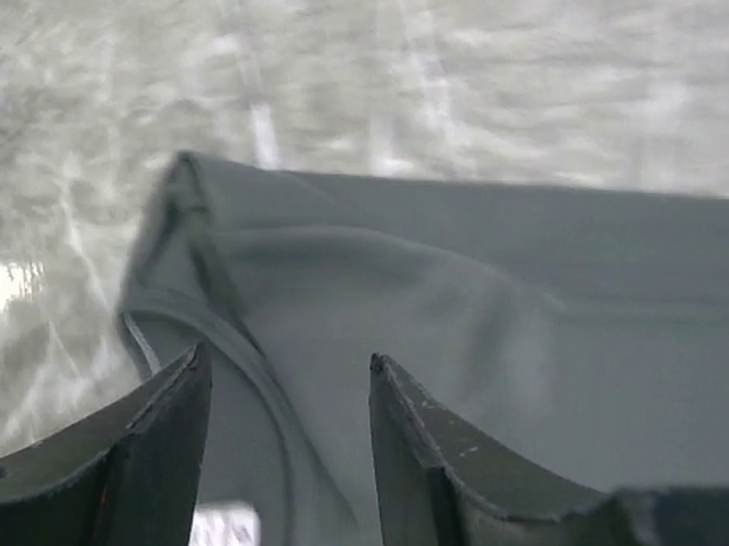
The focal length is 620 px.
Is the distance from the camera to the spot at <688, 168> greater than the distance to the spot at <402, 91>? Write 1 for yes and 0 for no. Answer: 1
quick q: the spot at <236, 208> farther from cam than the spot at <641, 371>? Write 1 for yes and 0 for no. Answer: 0
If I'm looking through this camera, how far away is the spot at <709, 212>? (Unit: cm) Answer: 42.7
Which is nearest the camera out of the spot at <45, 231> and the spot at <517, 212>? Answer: spot at <45, 231>
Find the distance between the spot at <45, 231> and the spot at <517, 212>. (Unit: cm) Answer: 24.2
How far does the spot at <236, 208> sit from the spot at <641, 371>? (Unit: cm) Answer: 26.9
